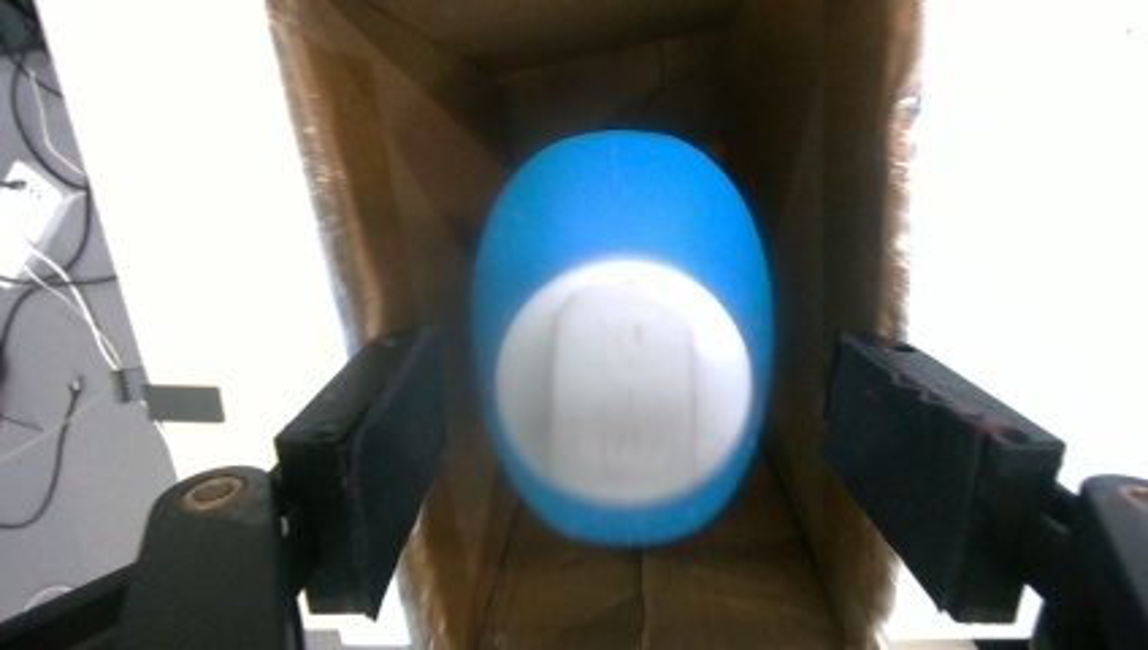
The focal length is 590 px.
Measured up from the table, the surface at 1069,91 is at 0.00 m.
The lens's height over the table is 0.28 m.
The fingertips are 0.17 m off the table.
